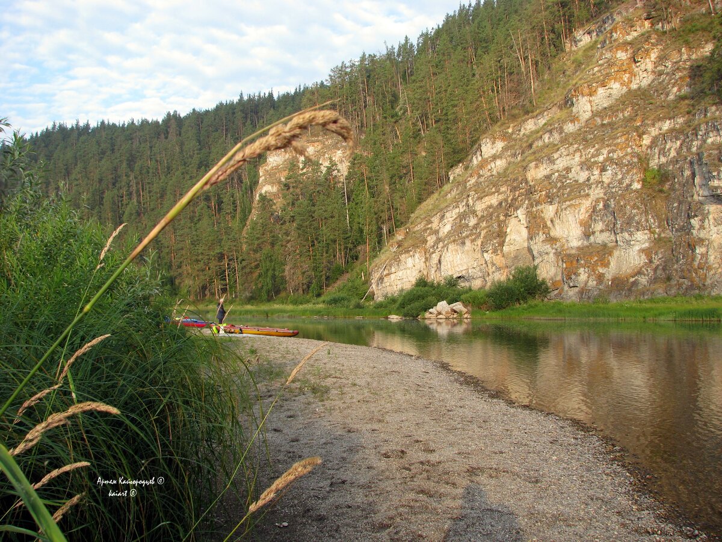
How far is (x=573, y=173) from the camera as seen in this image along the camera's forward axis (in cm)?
3859

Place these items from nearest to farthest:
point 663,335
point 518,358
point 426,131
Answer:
1. point 518,358
2. point 663,335
3. point 426,131

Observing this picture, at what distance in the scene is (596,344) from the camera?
69.1 feet

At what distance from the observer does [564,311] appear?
33938 mm

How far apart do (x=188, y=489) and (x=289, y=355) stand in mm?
14255

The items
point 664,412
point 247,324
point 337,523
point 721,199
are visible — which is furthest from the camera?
point 247,324

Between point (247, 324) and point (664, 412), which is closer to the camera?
point (664, 412)

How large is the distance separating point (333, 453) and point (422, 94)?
71584 millimetres

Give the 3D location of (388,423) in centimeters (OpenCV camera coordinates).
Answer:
(57, 319, 950)

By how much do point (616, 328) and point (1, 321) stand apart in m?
29.0

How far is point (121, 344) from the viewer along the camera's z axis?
12.9ft

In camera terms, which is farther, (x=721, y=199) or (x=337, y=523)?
(x=721, y=199)

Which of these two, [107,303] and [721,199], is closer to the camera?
[107,303]

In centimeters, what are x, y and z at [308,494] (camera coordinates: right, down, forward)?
(-71, 303, 615)

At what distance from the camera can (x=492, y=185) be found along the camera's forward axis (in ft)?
150

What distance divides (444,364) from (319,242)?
5097cm

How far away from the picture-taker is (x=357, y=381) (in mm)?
13641

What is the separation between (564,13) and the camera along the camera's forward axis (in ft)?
185

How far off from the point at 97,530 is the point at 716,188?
3778cm

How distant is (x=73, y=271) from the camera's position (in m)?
4.91

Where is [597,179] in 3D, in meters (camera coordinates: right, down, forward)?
(19.24, -7.43, 36.97)

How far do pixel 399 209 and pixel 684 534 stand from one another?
56120 mm

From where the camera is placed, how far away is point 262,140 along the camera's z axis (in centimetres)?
145
